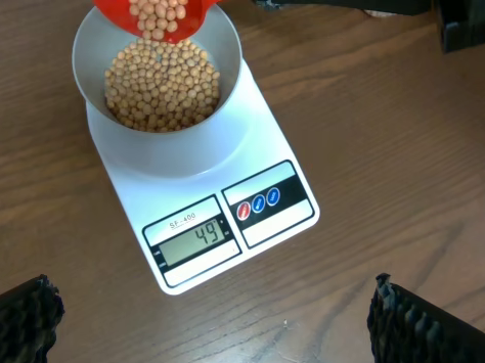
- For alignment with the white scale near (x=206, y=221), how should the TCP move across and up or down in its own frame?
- 0.9 centimetres to the left; 7.9 centimetres down.
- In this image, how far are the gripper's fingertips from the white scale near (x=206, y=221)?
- 18.5 centimetres.
